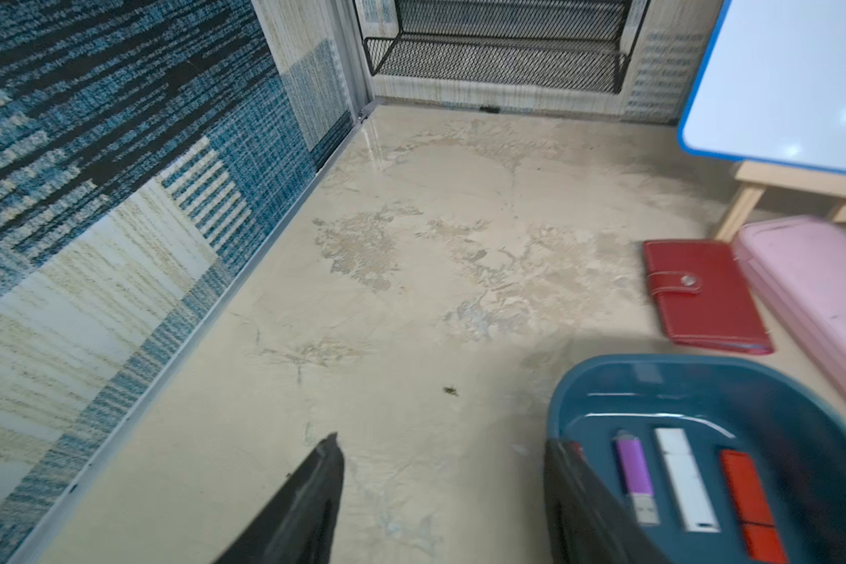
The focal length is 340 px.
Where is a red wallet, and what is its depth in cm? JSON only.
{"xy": [697, 283], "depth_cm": 30.2}
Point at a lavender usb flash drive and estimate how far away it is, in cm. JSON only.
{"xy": [627, 442], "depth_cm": 24.2}
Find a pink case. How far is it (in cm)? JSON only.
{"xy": [798, 285], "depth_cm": 28.2}
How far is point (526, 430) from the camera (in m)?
0.259
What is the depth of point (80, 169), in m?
0.272
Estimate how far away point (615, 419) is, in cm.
25.8
